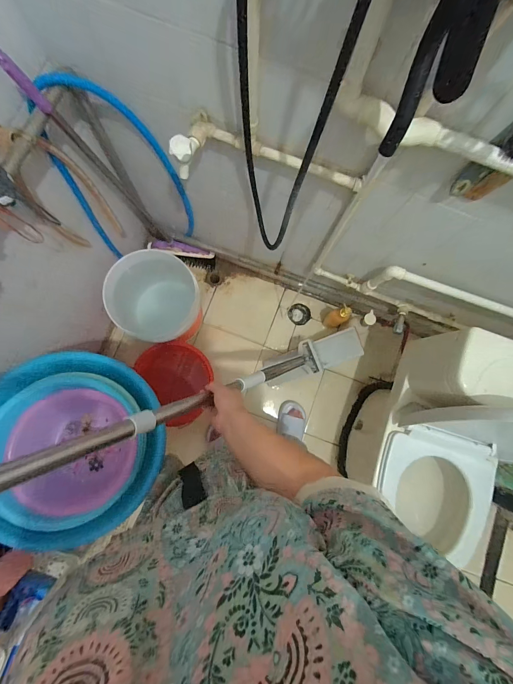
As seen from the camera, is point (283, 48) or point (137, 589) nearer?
point (137, 589)

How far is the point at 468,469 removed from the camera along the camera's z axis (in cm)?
88.4

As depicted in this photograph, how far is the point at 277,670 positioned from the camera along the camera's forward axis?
166mm

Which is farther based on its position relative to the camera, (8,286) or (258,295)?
(258,295)

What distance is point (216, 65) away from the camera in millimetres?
516

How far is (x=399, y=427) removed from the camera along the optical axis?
2.917 ft

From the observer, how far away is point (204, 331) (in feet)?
4.377

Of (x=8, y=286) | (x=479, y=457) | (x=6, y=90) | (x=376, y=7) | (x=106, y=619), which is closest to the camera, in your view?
(x=106, y=619)

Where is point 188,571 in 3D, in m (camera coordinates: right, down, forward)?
(-0.059, 0.199, 0.250)

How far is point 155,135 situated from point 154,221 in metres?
0.418

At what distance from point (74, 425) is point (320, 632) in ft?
2.650

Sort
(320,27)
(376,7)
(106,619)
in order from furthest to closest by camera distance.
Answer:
(320,27) > (376,7) > (106,619)

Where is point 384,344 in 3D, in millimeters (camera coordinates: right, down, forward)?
(583, 10, 1318)

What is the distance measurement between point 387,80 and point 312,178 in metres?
0.235

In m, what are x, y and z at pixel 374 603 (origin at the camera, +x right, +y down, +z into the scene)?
(0.080, 0.178, 0.197)

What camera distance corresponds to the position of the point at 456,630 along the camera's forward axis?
167 mm

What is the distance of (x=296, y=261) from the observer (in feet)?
3.716

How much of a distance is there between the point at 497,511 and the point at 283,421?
1060 mm

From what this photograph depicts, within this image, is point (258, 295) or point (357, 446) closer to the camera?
point (357, 446)

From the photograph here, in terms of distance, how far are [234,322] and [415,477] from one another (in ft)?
3.088

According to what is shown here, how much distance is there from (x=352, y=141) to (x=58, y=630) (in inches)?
30.29

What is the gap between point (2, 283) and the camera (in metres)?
0.686

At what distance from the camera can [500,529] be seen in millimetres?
1247
